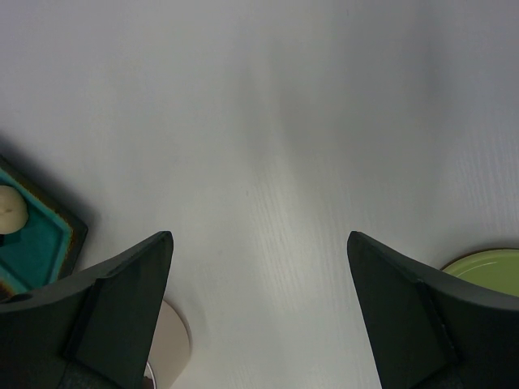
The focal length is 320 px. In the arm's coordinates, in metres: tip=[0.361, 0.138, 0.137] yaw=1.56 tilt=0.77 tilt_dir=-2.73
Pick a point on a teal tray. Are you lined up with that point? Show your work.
Teal tray: pixel (38, 254)
Spot straight below the gripper: (316, 195)
Gap right in the image ≈ -0.351 m
Gap up in the image ≈ -0.096 m
Image right, in the arm's axes = (cos(yaw), sin(yaw)) = (cos(1.56), sin(1.56)) = (0.011, 1.000)
Image up, in the arm's axes = (-sin(yaw), cos(yaw)) = (-1.000, 0.011)
Move = gap right · image right + gap up · image up = -0.351 · (0.011, 1.000) + (-0.096) · (-1.000, 0.011) = (0.092, -0.352) m
New position = tip + move = (0.361, 0.138) + (0.092, -0.352) = (0.453, -0.214) m
Distance to move = √(0.092² + (-0.352)²) = 0.364 m
Lined up (within 0.02 m)? 0.364 ≥ 0.02, so no
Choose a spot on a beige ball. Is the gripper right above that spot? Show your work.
Beige ball: pixel (13, 207)
Spot straight below the gripper: (316, 195)
Gap right in the image ≈ -0.351 m
Gap up in the image ≈ -0.029 m
Image right, in the arm's axes = (cos(yaw), sin(yaw)) = (cos(1.56), sin(1.56)) = (0.011, 1.000)
Image up, in the arm's axes = (-sin(yaw), cos(yaw)) = (-1.000, 0.011)
Move = gap right · image right + gap up · image up = -0.351 · (0.011, 1.000) + (-0.029) · (-1.000, 0.011) = (0.025, -0.351) m
New position = tip + move = (0.361, 0.138) + (0.025, -0.351) = (0.386, -0.213) m
Distance to move = √(0.025² + (-0.351)²) = 0.352 m
Lined up (within 0.02 m)? 0.352 ≥ 0.02, so no
